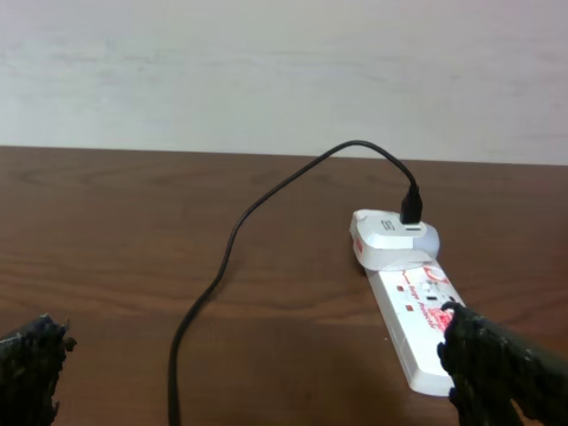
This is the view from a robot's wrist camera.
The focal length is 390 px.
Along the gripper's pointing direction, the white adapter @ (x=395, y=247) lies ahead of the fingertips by 8.5 in.
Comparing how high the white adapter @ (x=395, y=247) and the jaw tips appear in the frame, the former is higher.
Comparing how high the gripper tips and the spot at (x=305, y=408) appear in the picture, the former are higher.
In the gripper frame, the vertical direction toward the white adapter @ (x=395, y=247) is down.
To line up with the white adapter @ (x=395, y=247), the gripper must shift right.
